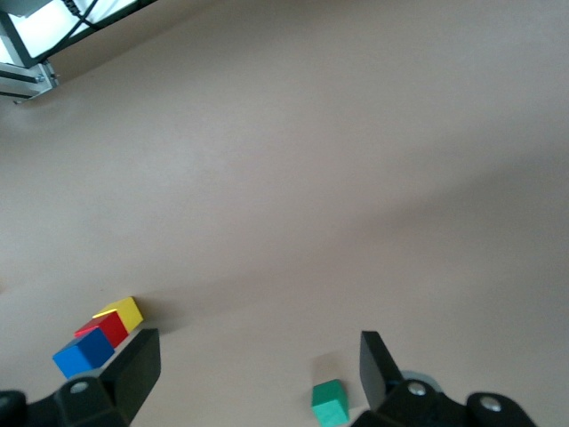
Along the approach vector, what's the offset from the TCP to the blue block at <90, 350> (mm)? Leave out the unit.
311
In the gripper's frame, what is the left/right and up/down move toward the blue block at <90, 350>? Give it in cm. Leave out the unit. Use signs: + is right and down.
(-26.9, 17.3)
